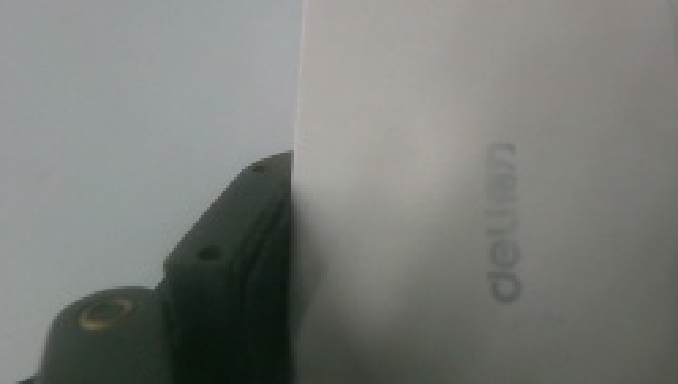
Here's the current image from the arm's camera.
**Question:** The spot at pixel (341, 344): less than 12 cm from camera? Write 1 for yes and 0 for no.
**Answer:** 1

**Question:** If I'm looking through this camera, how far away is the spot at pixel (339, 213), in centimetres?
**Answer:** It's roughly 8.2 cm from the lens.

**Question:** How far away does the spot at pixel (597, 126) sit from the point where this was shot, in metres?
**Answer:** 0.079 m from the camera.

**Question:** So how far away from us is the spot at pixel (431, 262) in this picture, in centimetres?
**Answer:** 7.7 cm or so.

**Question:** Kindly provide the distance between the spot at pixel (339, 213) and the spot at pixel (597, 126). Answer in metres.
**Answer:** Looks like 0.039 m.

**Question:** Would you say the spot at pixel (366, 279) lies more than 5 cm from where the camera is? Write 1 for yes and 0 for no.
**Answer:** 1

